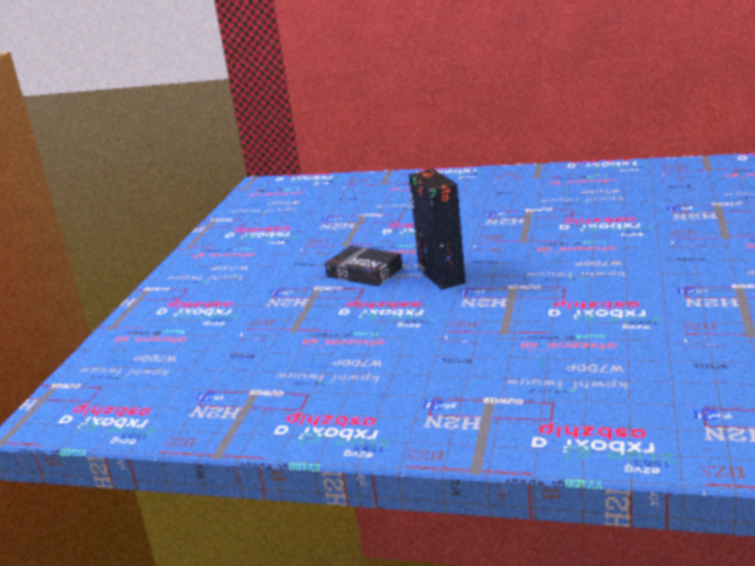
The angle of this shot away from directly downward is 65 deg.
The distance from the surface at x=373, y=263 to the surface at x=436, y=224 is 8.1 cm.
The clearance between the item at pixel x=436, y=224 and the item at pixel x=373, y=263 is 1.6 cm.
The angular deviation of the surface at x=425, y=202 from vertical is 0 deg.
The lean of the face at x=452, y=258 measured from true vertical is 0 deg.
